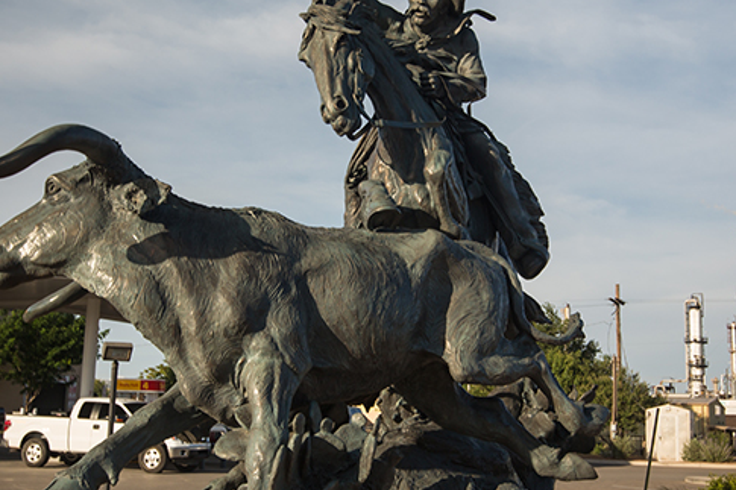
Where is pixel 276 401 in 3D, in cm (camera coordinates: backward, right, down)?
(-451, -46, 79)

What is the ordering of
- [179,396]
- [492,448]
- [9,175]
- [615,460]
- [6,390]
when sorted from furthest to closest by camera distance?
[6,390]
[615,460]
[492,448]
[179,396]
[9,175]

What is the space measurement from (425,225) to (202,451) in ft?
49.7

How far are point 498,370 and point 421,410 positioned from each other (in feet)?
2.89

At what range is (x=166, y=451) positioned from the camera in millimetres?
19585

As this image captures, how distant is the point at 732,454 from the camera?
3787 centimetres

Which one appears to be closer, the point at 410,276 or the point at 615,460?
the point at 410,276

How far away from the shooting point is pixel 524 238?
7267 millimetres

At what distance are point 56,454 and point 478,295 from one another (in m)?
18.0

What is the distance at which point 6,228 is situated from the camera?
4.77 metres

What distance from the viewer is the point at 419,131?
6.43 meters

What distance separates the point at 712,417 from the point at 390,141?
1988 inches

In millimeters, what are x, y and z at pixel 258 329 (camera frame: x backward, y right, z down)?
(-4689, -573, 448)

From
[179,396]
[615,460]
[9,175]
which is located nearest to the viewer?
[9,175]

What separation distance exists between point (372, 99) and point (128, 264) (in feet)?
7.87

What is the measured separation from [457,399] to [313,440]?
51.9 inches

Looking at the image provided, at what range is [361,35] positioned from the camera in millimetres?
6007

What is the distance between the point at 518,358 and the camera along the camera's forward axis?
533 centimetres

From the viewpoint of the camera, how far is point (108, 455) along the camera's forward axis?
4.99 m

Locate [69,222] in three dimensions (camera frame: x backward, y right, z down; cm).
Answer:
(-467, -155, -12)

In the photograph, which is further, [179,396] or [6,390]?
[6,390]

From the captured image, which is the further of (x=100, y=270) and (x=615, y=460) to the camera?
(x=615, y=460)

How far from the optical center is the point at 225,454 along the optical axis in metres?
4.76
